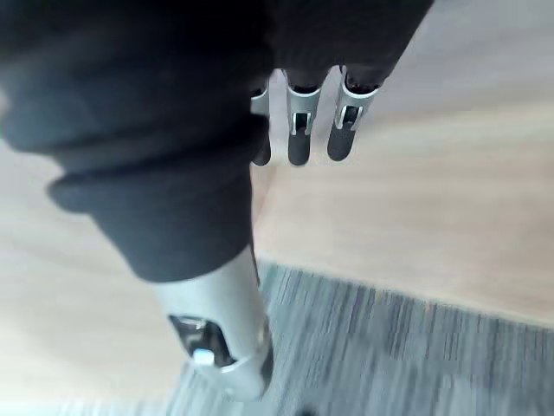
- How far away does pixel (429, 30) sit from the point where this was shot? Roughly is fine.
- 155mm
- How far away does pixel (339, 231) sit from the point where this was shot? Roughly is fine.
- 597mm
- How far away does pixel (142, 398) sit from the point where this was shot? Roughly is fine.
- 631mm
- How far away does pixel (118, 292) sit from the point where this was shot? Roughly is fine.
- 525mm
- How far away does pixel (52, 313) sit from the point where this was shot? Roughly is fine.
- 459mm
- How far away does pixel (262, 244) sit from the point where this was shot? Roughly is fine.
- 721mm
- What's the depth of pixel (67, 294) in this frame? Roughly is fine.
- 467mm
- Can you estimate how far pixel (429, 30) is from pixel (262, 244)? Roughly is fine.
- 606mm
